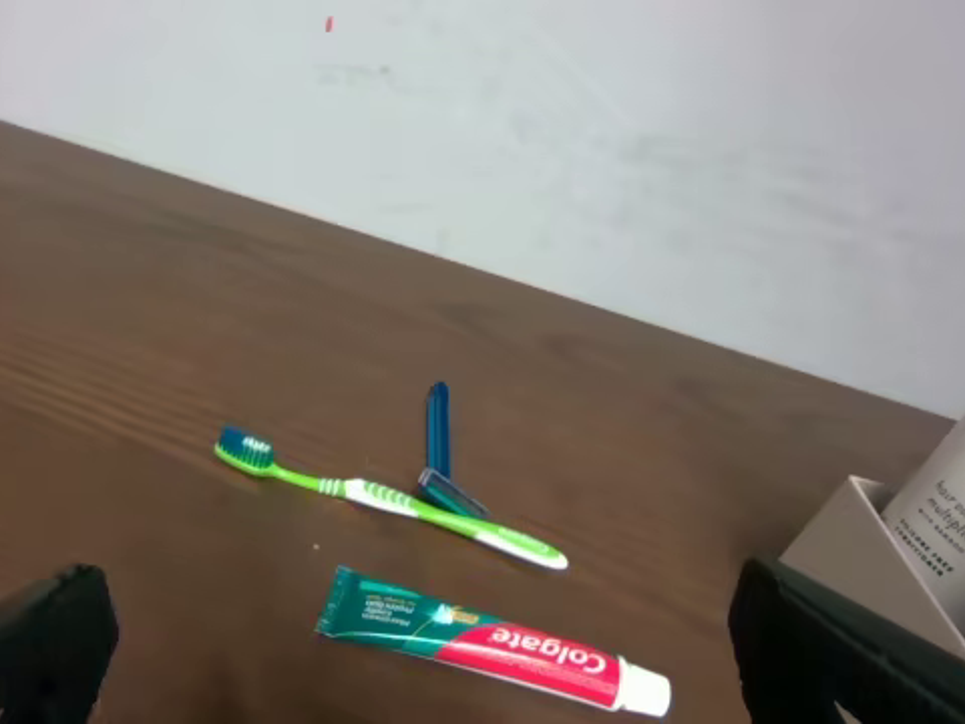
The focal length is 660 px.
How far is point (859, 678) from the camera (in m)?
0.069
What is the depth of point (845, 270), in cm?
55.6
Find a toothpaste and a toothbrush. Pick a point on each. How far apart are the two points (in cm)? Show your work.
Toothpaste: at (376, 614), depth ≈ 26.8 cm
Toothbrush: at (244, 451), depth ≈ 32.8 cm
Offset across the image ≈ 9.1 cm
Depth offset = 32.8 - 26.8 = 6.0 cm
Straight-line distance = sqrt(offset across the image^2 + depth offset^2) = sqrt(9.1^2 + 6.0^2) = 10.9 cm
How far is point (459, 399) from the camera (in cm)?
43.2
